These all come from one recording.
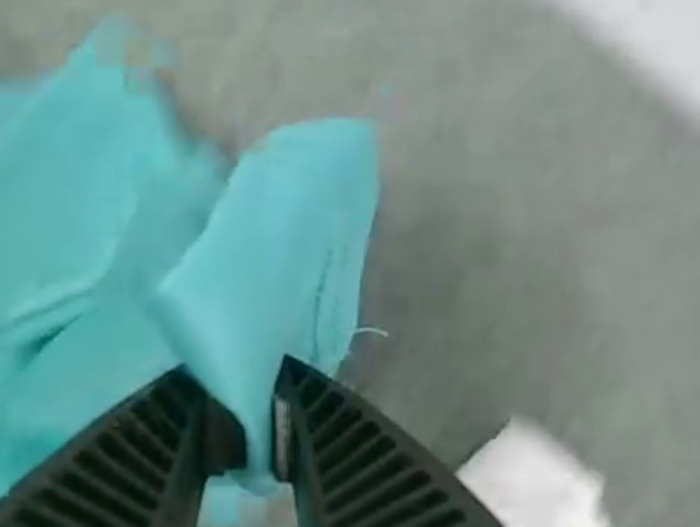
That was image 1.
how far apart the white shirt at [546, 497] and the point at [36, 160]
25.2 centimeters
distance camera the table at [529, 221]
40.5 centimeters
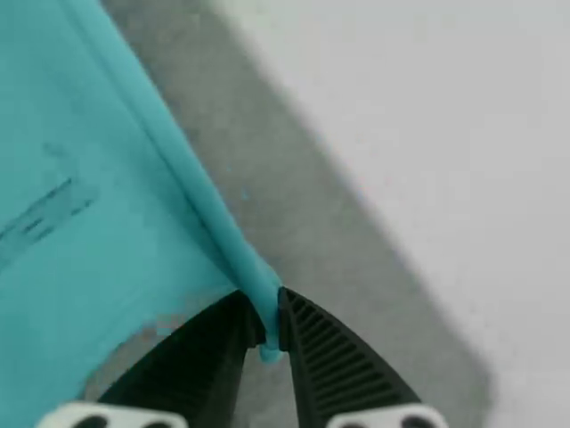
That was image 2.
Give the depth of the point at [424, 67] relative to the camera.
27.9 centimeters
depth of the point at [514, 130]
28.8 centimeters
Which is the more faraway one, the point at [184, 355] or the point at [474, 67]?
The point at [474, 67]
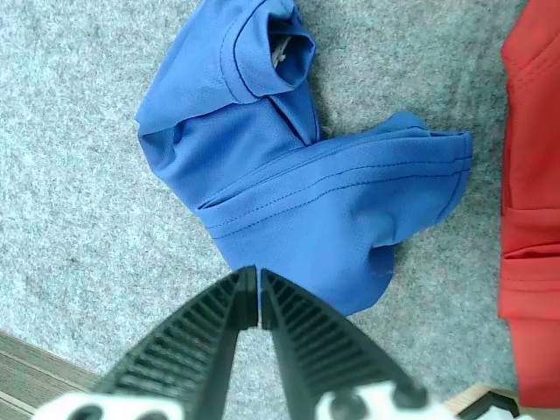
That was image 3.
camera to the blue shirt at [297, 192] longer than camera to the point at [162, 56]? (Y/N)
N
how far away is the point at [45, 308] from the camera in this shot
29.6 centimeters
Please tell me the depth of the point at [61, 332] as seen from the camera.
29.4 centimeters
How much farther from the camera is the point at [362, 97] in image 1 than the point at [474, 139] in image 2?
8.3 centimeters
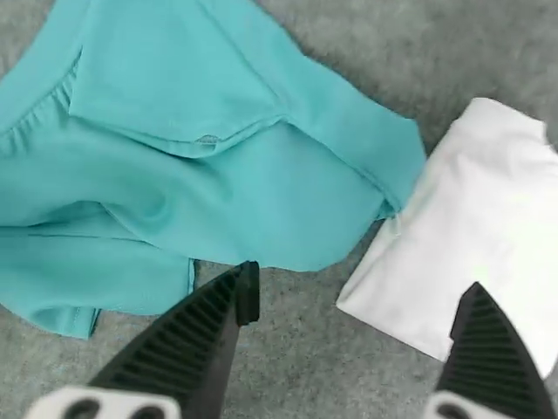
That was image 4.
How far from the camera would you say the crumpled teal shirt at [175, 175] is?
24.9 centimeters
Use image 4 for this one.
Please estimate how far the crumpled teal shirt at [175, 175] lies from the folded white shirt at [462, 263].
19.5 centimeters
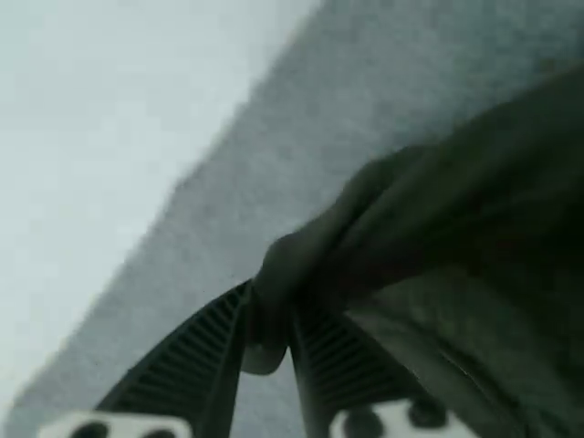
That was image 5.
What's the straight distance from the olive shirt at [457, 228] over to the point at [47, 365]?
44.8 centimeters
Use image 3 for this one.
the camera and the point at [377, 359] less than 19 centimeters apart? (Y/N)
Y
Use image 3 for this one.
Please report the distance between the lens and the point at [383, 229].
17.7 centimeters
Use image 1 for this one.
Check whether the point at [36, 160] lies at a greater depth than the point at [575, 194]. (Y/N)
N
